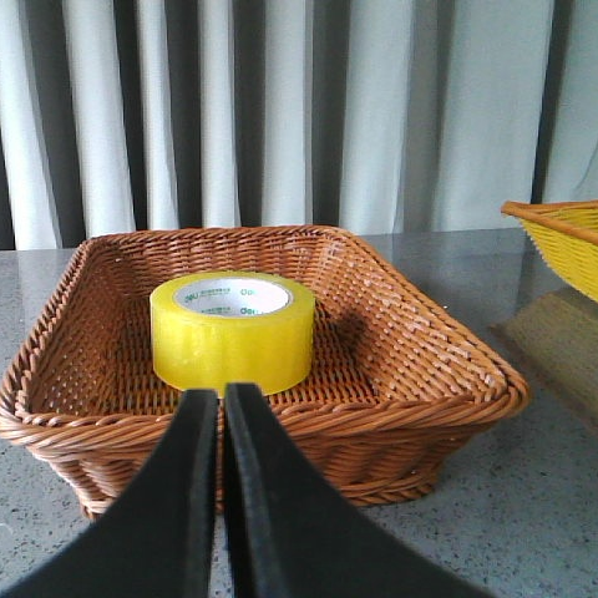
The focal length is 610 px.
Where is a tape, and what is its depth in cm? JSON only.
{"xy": [224, 327], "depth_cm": 35.5}
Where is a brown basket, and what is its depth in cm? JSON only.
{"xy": [401, 385], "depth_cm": 37.4}
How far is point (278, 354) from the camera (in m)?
0.369
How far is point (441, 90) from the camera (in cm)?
77.7
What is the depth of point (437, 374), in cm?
34.3
